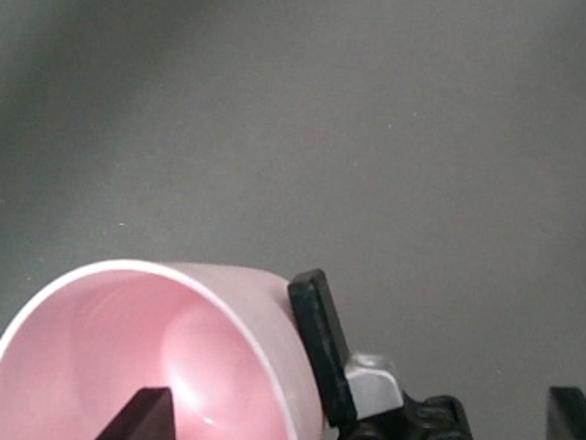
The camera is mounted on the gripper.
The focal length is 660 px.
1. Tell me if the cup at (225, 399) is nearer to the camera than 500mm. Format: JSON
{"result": true}
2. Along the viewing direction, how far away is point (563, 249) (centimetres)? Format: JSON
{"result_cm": 53.2}
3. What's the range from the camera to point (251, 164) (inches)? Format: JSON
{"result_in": 22.1}
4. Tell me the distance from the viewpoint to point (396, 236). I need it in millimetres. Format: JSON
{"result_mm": 555}
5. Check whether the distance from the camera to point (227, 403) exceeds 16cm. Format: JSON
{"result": true}
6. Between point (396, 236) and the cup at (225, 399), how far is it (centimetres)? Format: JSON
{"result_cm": 36.9}
